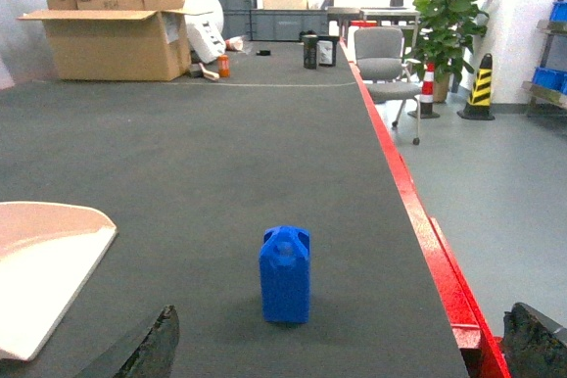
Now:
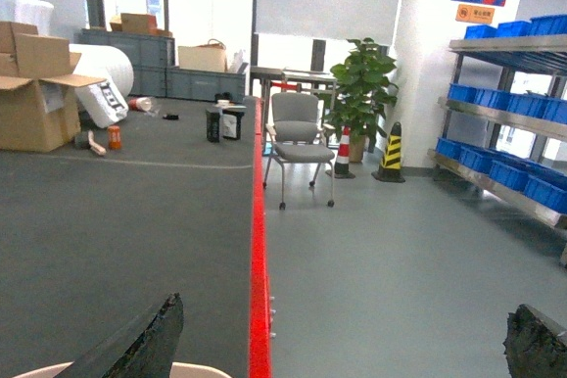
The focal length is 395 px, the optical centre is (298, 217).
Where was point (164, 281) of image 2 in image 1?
[305, 158]
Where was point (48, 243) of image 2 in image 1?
[200, 135]
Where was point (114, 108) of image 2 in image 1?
[215, 44]
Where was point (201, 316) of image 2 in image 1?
[346, 178]
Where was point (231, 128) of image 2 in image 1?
[327, 55]
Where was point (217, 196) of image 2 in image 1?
[330, 105]
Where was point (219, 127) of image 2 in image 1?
[316, 54]
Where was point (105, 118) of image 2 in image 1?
[208, 53]
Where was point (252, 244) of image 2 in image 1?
[374, 135]
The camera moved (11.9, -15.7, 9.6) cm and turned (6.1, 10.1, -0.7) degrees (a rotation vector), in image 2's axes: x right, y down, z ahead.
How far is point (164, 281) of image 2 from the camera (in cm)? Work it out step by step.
Match in image 1: (305, 158)
Lens distortion: small
Without the rotation = (305, 158) rotated by (-6.1, -10.1, 0.7) degrees = (236, 200)
Shift in y = 200 - 281 = -81 px
Pixels from centre = 200 - 217 = -17 px
Depth = (focal length * move down - pixels from centre * move ahead) / shift = (395 * (-15.7) - (-17) * 9.6) / (-81) = (-6201.5 - (-163.2)) / (-81) = -6038.3 / (-81) = 74.5 cm
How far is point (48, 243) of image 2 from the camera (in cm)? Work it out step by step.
Match in image 1: (200, 135)
Lens distortion: small
Without the rotation = (200, 135) rotated by (-6.1, -10.1, 0.7) degrees = (125, 173)
Shift in x = 125 - 48 = 77 px
Pixels from centre = 125 - 298 = -173 px
Depth = (focal length * move right - pixels from centre * move ahead) / shift = (395 * 11.9 - (-173) * 9.6) / 77 = (4700.5 - (-1660.8)) / 77 = 6361.3 / 77 = 82.6 cm
